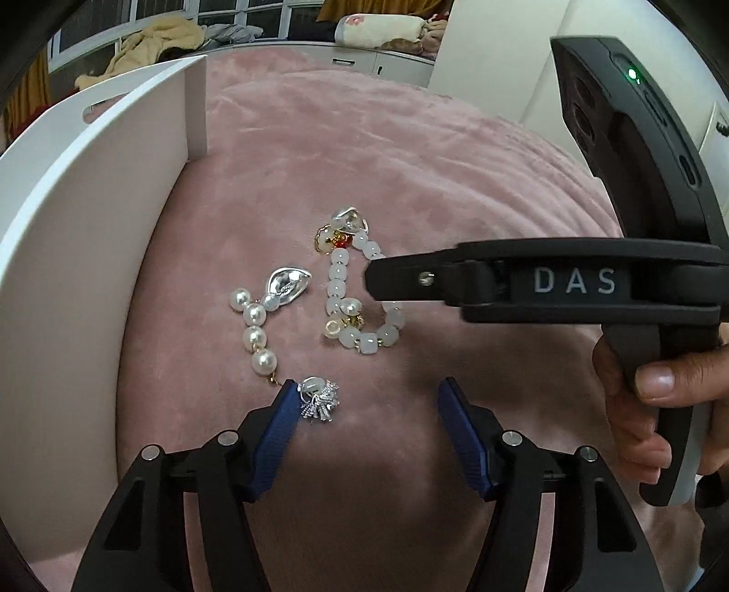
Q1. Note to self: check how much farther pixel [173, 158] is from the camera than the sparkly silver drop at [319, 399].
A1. Approximately 0.033 m.

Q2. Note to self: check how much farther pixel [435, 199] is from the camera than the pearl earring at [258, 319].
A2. Approximately 0.075 m.

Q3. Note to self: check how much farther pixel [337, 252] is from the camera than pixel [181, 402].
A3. Approximately 0.058 m.

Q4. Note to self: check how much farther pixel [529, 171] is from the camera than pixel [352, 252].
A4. Approximately 0.110 m.

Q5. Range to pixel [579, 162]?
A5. Approximately 0.401 m.

